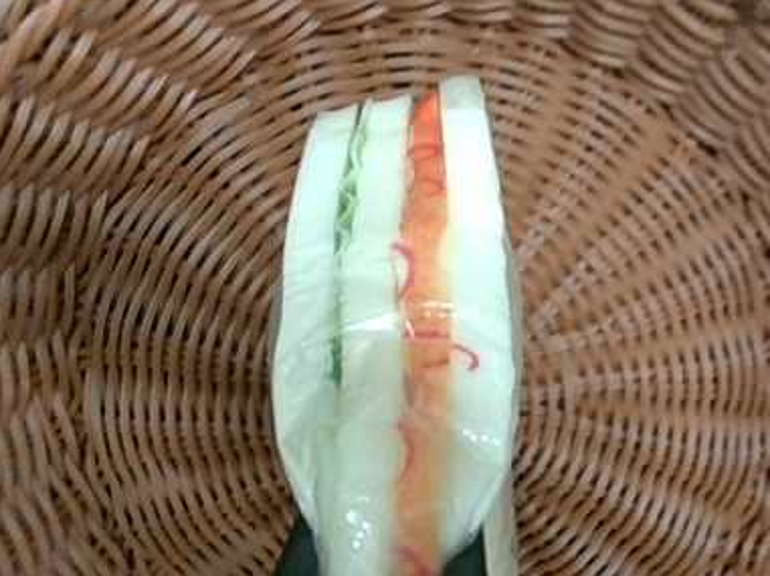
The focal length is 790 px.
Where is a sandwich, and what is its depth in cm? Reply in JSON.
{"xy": [399, 409], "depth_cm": 14.3}
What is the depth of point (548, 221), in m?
0.23
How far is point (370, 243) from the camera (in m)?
0.15
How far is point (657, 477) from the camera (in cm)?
24.0
